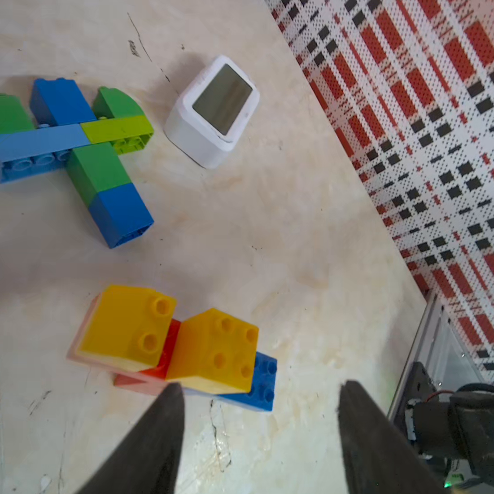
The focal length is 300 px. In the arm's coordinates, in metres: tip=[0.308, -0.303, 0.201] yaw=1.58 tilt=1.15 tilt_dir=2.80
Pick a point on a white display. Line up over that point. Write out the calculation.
White display: at (213, 110)
Going straight down, the gripper lands at: (106, 417)
Gap right in the image ≈ 0.028 m
Gap up in the image ≈ 0.280 m
Image right, in the arm's axes = (cos(yaw), sin(yaw)) = (cos(1.58), sin(1.58)) = (-0.009, 1.000)
Image up, in the arm's axes = (-sin(yaw), cos(yaw)) = (-1.000, -0.009)
Move = gap right × image right + gap up × image up = 0.028 × (-0.009, 1.000) + 0.280 × (-1.000, -0.009) = (-0.280, 0.025) m
Target = tip + move = (0.308, -0.303) + (-0.280, 0.025) = (0.028, -0.278) m
Distance to move = √((-0.280)² + 0.025²) = 0.281 m
Lined up before moving (within 0.02 m)? 0.281 ≥ 0.02, so no
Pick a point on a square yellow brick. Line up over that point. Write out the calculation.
Square yellow brick: at (216, 342)
Going straight down, the gripper lands at: (106, 417)
Gap right in the image ≈ 0.011 m
Gap up in the image ≈ 0.027 m
Image right, in the arm's axes = (cos(yaw), sin(yaw)) = (cos(1.58), sin(1.58)) = (-0.009, 1.000)
Image up, in the arm's axes = (-sin(yaw), cos(yaw)) = (-1.000, -0.009)
Move = gap right × image right + gap up × image up = 0.011 × (-0.009, 1.000) + 0.027 × (-1.000, -0.009) = (-0.027, 0.011) m
Target = tip + move = (0.308, -0.303) + (-0.027, 0.011) = (0.281, -0.292) m
Distance to move = √((-0.027)² + 0.011²) = 0.029 m
Lined up before moving (within 0.02 m)? 0.029 ≥ 0.02, so no
